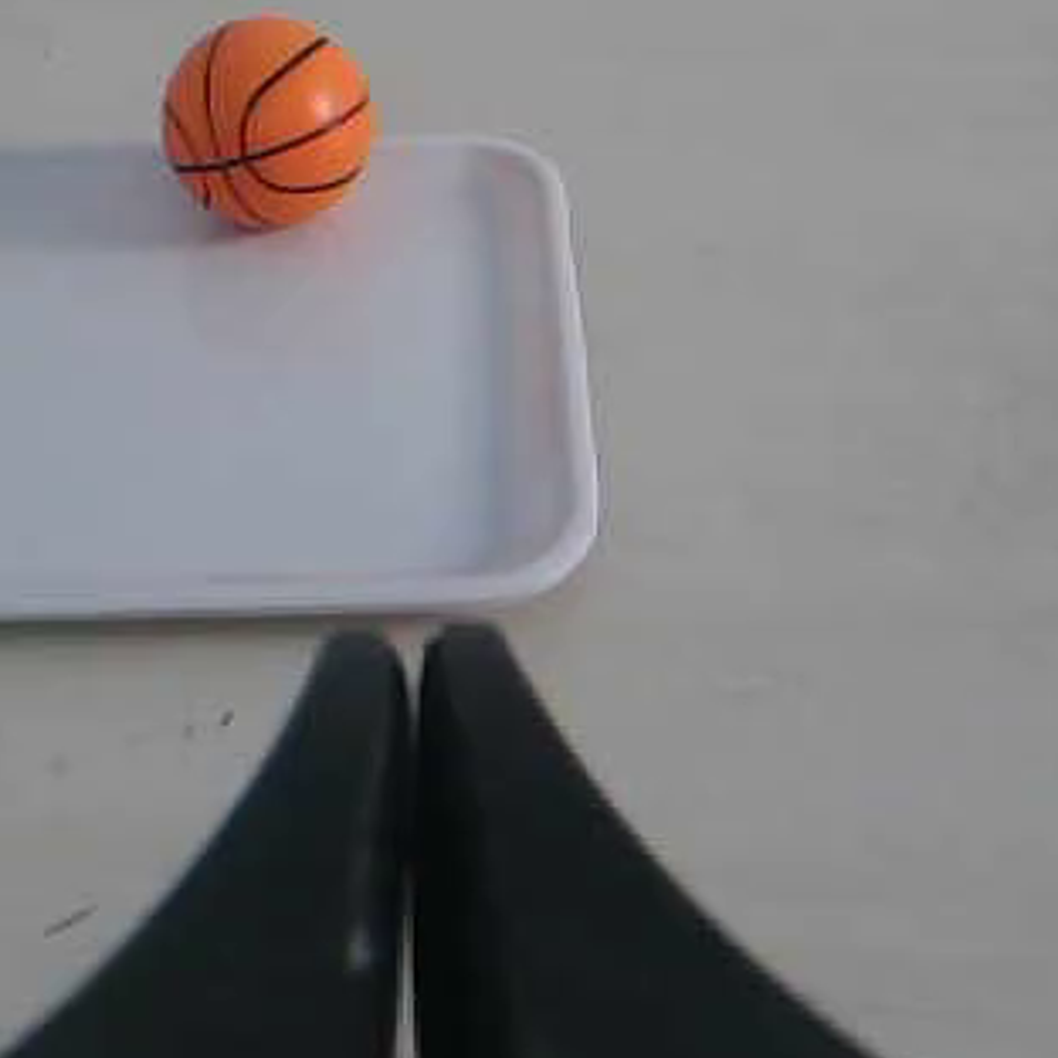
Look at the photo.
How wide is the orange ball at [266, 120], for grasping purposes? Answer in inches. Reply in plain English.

For the orange ball at [266, 120], the width is 2.3 inches.

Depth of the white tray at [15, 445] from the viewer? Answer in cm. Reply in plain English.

Relative to the camera, the white tray at [15, 445] sits at a depth of 41.1 centimeters.

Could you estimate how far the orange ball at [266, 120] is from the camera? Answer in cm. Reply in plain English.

The orange ball at [266, 120] lies at roughly 44.7 centimeters from the camera.

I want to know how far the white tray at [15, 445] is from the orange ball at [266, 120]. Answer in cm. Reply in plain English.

As the crow flies, the white tray at [15, 445] to the orange ball at [266, 120] is 10.8 centimeters.

